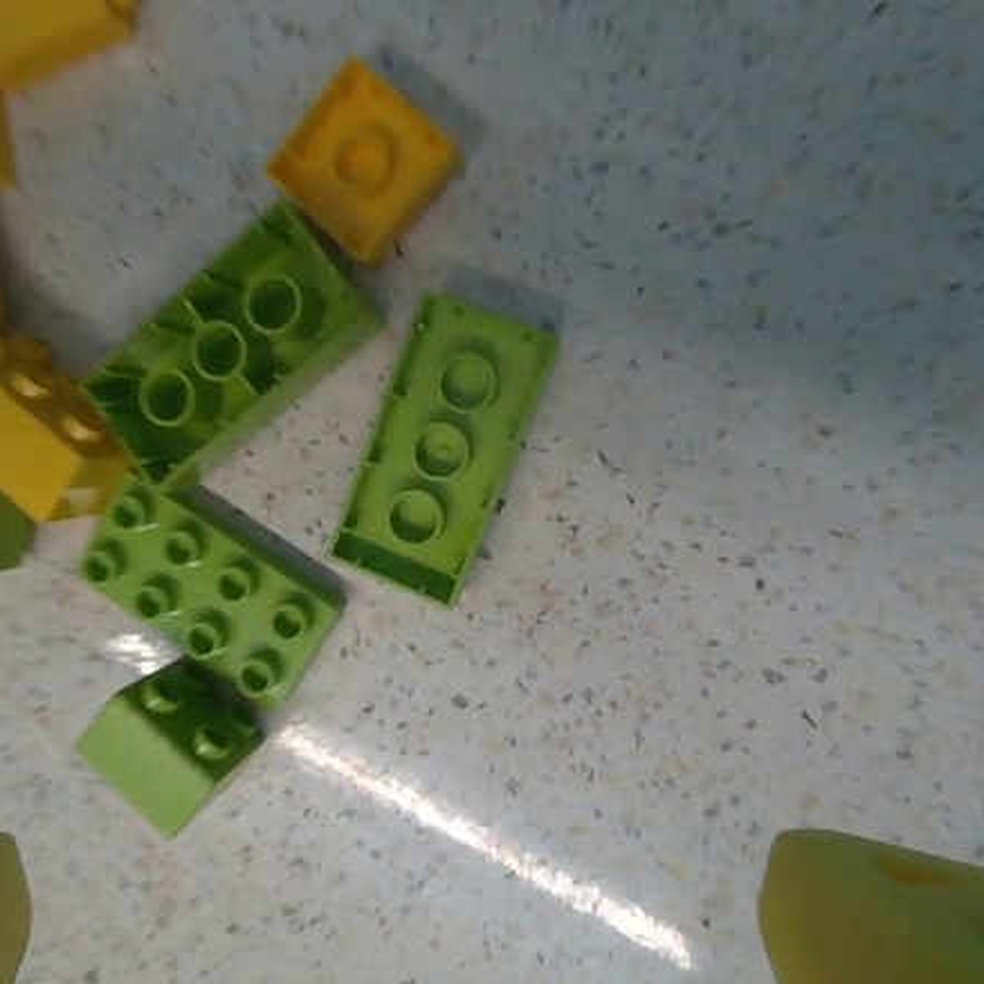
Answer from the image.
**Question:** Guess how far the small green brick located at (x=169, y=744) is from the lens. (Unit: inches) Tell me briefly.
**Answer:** The distance between the lens and the small green brick located at (x=169, y=744) is 7.8 in.

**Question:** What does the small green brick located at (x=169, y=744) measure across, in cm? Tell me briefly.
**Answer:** The real width of the small green brick located at (x=169, y=744) is roughly 3.8 cm.

